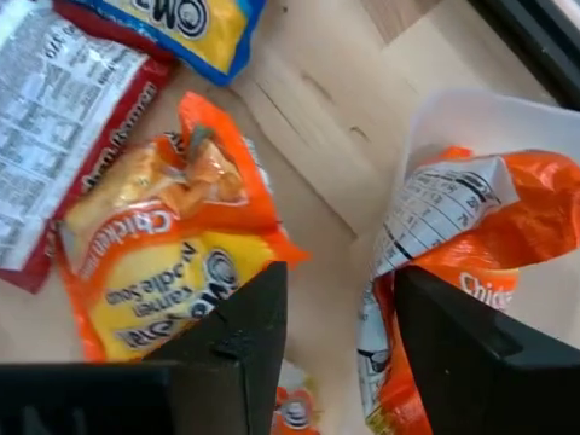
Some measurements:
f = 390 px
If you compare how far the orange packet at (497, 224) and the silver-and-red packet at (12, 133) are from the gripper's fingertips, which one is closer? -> The orange packet.
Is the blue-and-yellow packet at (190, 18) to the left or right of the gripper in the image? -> Left.
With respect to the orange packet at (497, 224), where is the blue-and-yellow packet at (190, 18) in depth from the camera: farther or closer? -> Farther.
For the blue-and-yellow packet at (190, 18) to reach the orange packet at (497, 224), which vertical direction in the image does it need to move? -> Down.
